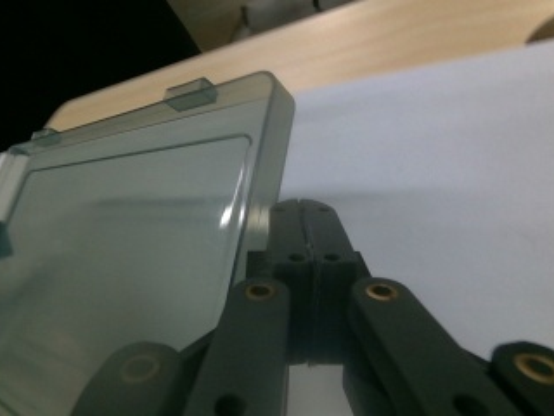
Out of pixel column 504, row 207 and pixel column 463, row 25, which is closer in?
pixel column 504, row 207

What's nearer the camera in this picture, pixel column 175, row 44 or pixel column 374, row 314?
pixel column 374, row 314

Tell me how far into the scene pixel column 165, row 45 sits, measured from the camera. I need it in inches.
40.7

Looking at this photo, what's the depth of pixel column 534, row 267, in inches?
4.1

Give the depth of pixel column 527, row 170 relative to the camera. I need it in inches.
4.7

